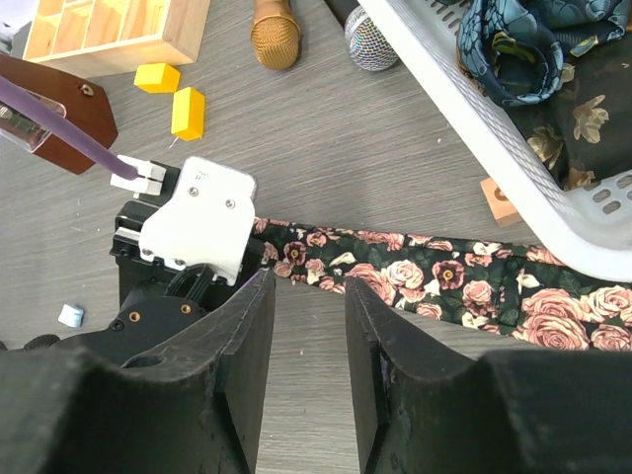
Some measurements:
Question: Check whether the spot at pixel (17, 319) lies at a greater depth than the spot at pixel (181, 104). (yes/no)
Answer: Yes

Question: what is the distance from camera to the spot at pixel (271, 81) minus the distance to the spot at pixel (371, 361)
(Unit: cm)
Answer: Approx. 36.1 cm

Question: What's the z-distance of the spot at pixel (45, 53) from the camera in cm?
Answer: Approx. 59.8 cm

